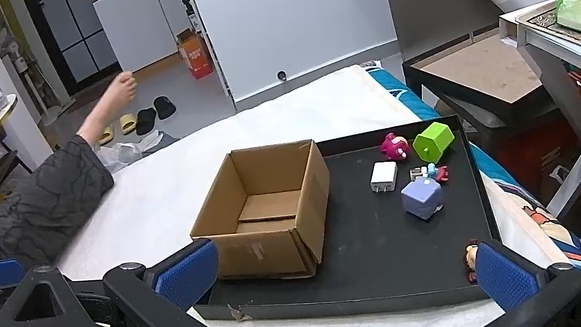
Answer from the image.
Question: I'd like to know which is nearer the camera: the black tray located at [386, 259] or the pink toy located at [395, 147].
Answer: The black tray.

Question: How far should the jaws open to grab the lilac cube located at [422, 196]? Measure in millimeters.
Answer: Approximately 60 mm.

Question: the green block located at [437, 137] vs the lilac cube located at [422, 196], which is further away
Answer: The green block.

